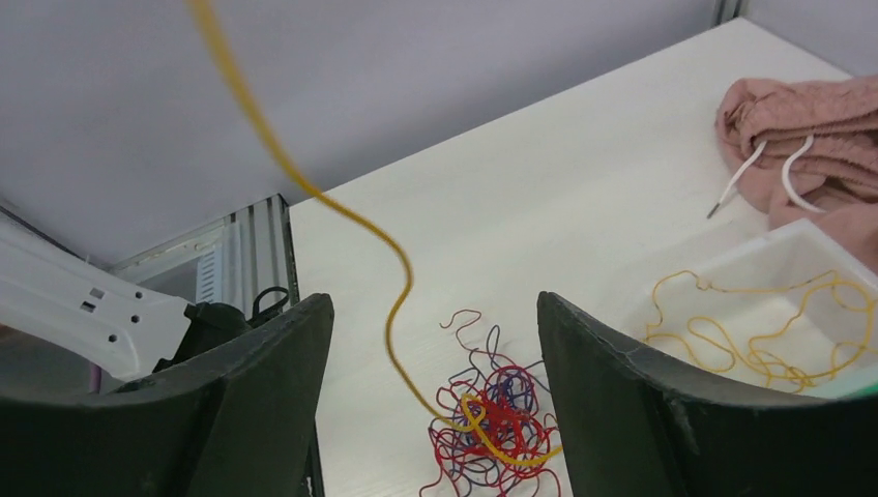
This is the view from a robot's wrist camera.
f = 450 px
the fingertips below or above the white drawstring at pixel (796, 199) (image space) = below
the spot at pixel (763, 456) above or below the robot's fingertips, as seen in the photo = below
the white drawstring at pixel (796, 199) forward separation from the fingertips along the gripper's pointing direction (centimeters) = 20.5
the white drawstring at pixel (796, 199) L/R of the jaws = right
